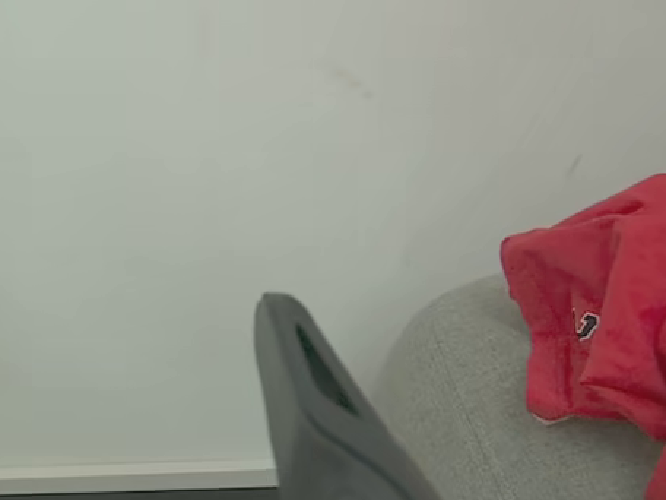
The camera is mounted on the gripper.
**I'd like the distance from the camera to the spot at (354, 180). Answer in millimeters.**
about 590 mm

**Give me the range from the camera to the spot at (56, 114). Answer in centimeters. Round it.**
about 53 cm

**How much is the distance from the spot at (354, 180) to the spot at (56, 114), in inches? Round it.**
about 10 in

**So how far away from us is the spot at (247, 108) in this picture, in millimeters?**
about 552 mm

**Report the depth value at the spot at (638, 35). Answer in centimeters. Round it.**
about 57 cm

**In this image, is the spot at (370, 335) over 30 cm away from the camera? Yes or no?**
yes

